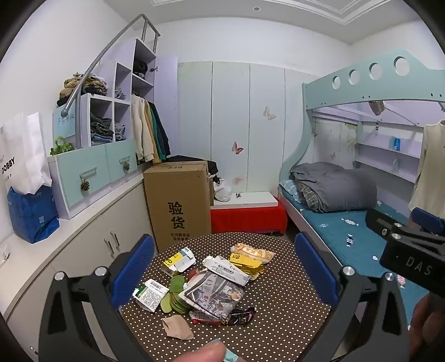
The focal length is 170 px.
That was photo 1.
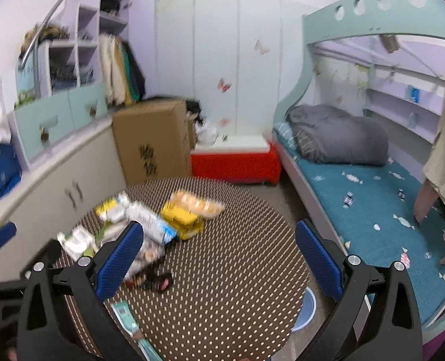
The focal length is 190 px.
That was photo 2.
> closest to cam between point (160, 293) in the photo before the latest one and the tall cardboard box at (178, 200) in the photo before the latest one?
The closer one is point (160, 293) in the photo before the latest one.
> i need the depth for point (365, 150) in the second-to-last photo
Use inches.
I'd say 62.6 inches.
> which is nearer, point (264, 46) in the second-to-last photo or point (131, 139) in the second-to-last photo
Point (131, 139) in the second-to-last photo, it seems.
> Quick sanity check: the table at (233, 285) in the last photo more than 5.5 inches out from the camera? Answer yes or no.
yes
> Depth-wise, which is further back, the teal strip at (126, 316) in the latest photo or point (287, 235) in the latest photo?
Point (287, 235) in the latest photo.
